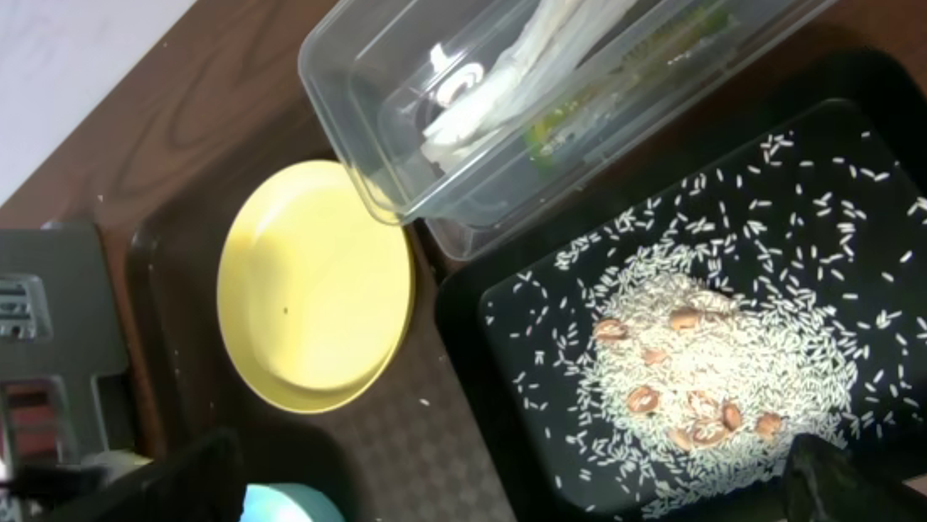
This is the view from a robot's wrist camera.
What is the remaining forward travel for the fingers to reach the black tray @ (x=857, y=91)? 8.6in.
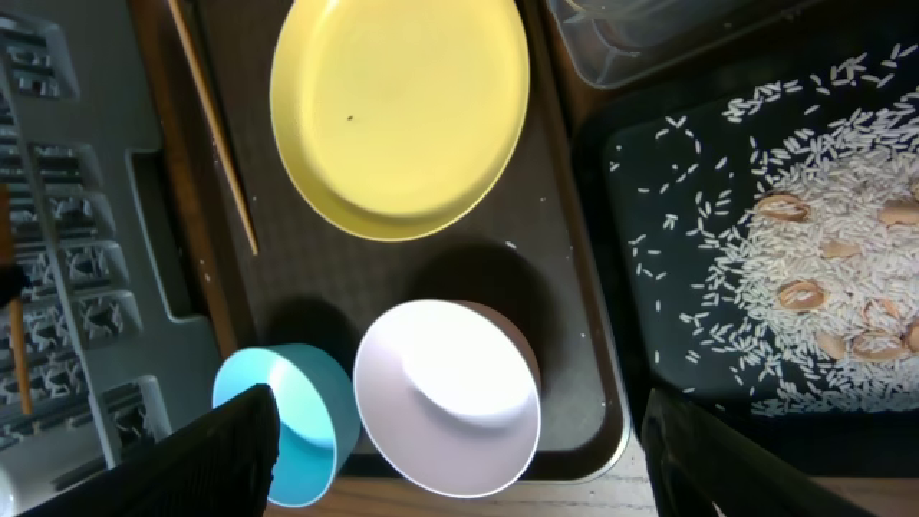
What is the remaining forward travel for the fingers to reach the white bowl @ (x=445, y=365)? 7.1in.
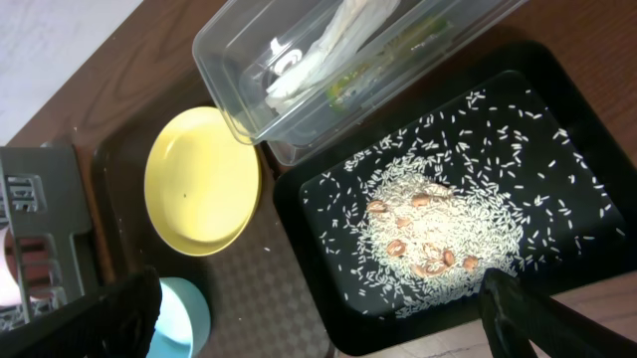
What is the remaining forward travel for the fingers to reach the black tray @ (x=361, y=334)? 6.0in.
